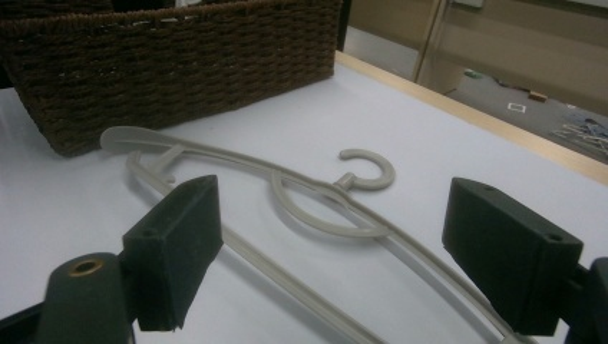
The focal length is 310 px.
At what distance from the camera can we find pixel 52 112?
27.6 cm

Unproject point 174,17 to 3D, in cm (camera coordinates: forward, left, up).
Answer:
(30.0, 12.5, 14.9)

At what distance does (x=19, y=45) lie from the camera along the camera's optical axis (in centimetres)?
24.0

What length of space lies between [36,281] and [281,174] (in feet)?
0.635

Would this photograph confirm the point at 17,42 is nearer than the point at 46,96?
Yes

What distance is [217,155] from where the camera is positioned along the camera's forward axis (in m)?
0.307

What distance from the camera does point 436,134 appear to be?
1.256ft

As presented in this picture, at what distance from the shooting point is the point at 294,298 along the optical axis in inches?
8.19

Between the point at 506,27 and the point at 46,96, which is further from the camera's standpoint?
the point at 506,27

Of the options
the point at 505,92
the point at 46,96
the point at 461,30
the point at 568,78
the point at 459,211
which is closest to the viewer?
the point at 459,211

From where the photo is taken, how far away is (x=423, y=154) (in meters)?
0.349

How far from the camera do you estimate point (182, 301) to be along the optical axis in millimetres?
72

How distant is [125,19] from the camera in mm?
275

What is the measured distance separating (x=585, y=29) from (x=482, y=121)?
1.171 m

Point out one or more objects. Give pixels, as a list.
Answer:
- hanger (301, 208)

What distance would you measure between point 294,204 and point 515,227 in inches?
7.91

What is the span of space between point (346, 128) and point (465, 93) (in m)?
2.058

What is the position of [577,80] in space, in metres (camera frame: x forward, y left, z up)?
(1.251, -1.106, 0.368)
